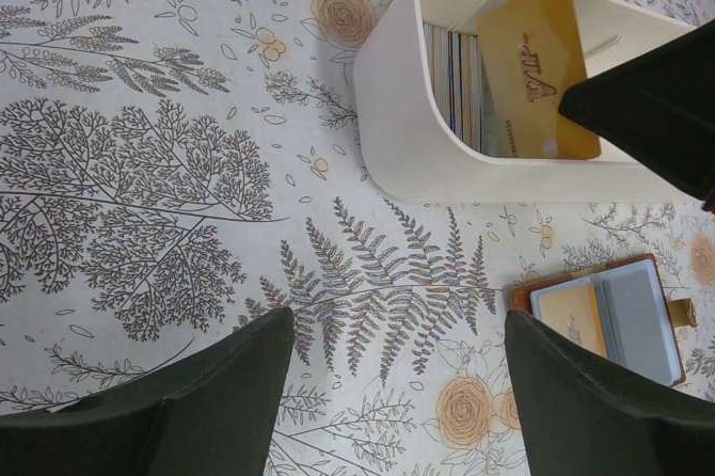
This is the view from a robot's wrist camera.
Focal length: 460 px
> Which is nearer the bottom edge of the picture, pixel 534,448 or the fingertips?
Pixel 534,448
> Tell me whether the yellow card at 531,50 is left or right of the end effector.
Right
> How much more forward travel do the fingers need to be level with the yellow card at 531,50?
About 14.2 centimetres
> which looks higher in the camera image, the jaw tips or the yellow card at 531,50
The yellow card at 531,50
